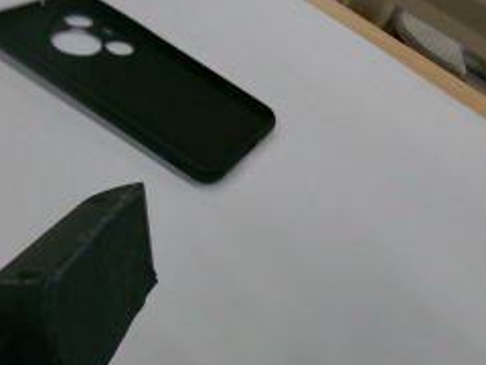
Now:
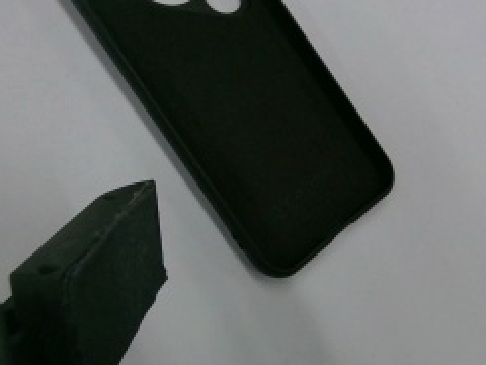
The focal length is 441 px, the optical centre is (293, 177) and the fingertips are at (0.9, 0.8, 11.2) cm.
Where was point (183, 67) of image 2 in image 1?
[104, 84]
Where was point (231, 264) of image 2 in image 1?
[177, 182]
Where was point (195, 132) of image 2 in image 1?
[125, 115]
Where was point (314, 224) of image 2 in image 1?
[228, 151]
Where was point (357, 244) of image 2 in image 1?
[262, 164]
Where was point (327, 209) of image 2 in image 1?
[233, 142]
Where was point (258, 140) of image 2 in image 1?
[171, 113]
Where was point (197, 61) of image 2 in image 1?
[113, 80]
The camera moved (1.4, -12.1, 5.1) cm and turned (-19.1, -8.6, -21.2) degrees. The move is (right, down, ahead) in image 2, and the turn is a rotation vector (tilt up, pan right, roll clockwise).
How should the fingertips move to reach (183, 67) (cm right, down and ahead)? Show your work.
Match in image 1: (104, 84)
Lens distortion: small
With the camera's turn undone = (104, 84) rotated by (19.1, 8.6, 21.2) degrees = (233, -137)
Disparity in y = -137 - 67 = -204 px
Pixels from centre = -137 - 177 = -314 px
Depth = (focal length * move down - pixels from centre * move ahead) / disparity = (441 * (-12.1) - (-314) * 5.1) / (-204) = (-5336.1 - (-1601.4)) / (-204) = -3734.7 / (-204) = 18.3 cm
Right of the camera = (x - centre x) * depth / focal length = (183 - 293) * 18.3 / 441 = -4.6 cm
Down from the camera = (y - centre y) * depth / focal length = (67 - 177) * 18.3 / 441 = -4.6 cm
From the fingertips = (right, down, depth) - fingertips = (-4.6, -4.6, 18.3) - (0.9, 0.8, 11.2) = (-5.5, -5.4, 7.1) cm
Between the fingers? no
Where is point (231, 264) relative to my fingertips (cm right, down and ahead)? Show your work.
Match in image 1: (177, 182)
Lens distortion: small
With the camera's turn undone = (177, 182) rotated by (19.1, 8.6, 21.2) degrees = (273, 2)
Disparity in y = 2 - 264 = -262 px
Pixels from centre = 2 - 177 = -175 px
Depth = (focal length * move down - pixels from centre * move ahead) / disparity = (441 * (-12.1) - (-175) * 5.1) / (-262) = (-5336.1 - (-892.5)) / (-262) = -4443.6 / (-262) = 17.0 cm
Right of the camera = (x - centre x) * depth / focal length = (231 - 293) * 17.0 / 441 = -2.4 cm
Down from the camera = (y - centre y) * depth / focal length = (264 - 177) * 17.0 / 441 = 3.4 cm
From the fingertips = (right, down, depth) - fingertips = (-2.4, 3.4, 17.0) - (0.9, 0.8, 11.2) = (-3.3, 2.6, 5.8) cm
Between the fingers? no
